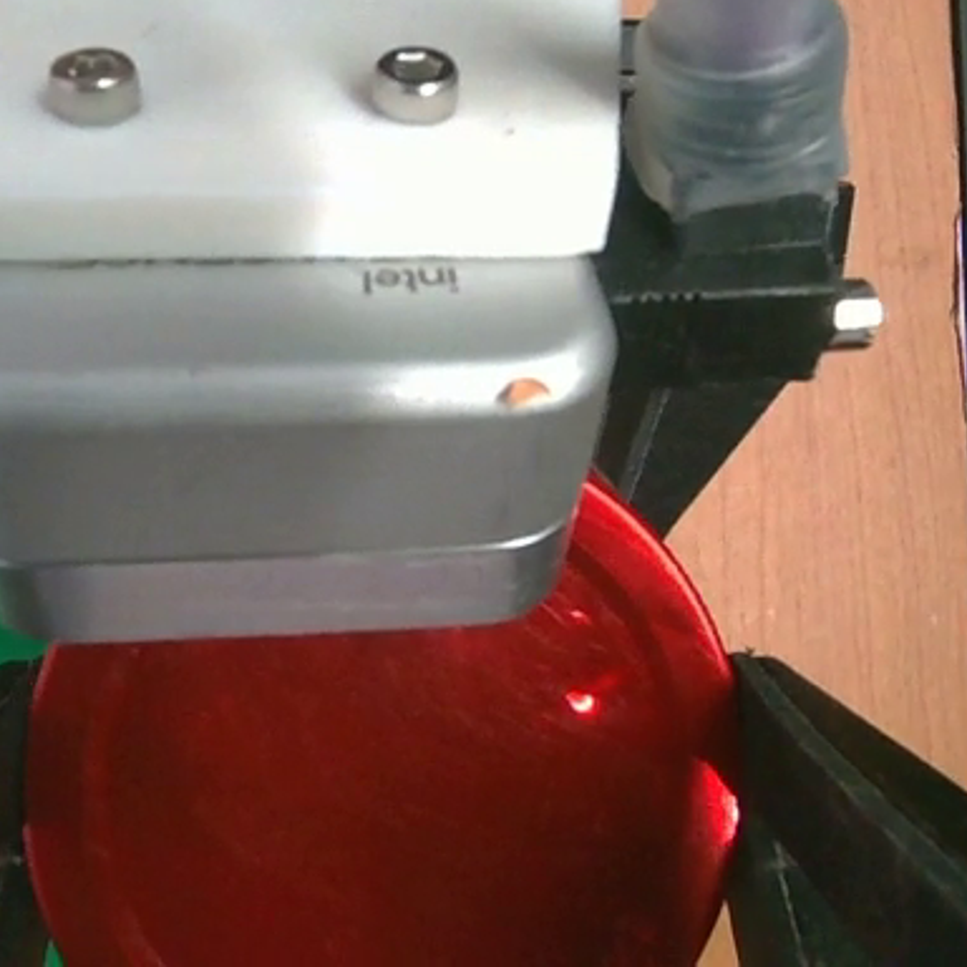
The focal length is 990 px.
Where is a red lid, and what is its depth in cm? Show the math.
Location: (482, 797)
Opposite edges: (31, 725), (731, 725)
Span in the image = 731 - 31 = 700 px
Physical span ~ 6.1 cm
Depth = focal length * physical span / span in the image = 990 * 6.1 / 700 = 8.6 cm
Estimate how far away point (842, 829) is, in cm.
6.7
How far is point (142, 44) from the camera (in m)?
0.066
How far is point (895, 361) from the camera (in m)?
0.214
